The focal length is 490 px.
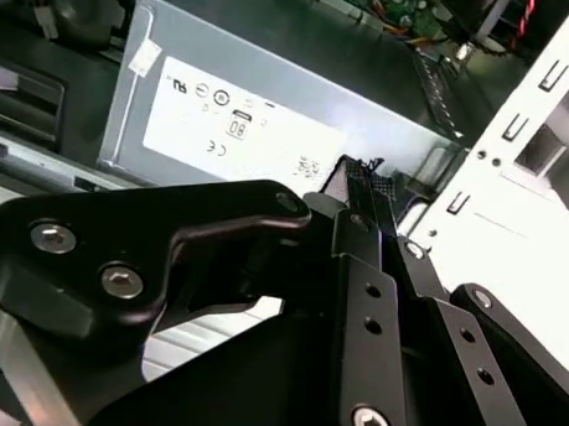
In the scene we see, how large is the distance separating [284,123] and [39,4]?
0.729 feet

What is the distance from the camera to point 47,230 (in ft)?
0.253

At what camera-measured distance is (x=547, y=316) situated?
44.3 centimetres

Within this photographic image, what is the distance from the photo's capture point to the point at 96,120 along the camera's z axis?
0.877ft

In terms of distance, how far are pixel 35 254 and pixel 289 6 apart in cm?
22.6

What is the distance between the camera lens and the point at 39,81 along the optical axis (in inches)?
8.41

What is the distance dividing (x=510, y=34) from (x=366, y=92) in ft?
0.191

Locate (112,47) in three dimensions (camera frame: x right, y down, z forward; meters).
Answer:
(-0.119, -0.115, 0.351)

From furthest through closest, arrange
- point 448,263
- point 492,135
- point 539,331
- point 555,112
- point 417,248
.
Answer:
1. point 539,331
2. point 448,263
3. point 555,112
4. point 492,135
5. point 417,248

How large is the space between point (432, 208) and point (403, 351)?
0.395 feet

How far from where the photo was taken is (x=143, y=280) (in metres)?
0.076

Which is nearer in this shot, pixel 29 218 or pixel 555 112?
pixel 29 218

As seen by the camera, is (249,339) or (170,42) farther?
(170,42)

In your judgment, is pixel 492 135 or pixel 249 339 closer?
pixel 249 339

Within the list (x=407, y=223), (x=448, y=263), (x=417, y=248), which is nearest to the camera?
(x=417, y=248)

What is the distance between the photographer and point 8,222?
7.5 centimetres

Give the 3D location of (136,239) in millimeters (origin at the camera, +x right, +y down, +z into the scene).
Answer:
(-24, 4, 83)

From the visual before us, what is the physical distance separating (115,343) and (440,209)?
0.158 m

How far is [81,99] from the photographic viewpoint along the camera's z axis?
0.296 meters

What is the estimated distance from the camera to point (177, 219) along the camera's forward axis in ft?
0.303

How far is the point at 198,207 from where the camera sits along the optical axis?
0.099 m

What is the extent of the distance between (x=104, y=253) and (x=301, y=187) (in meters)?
0.148

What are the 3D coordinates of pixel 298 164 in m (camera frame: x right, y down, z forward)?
(0.006, -0.021, 0.214)
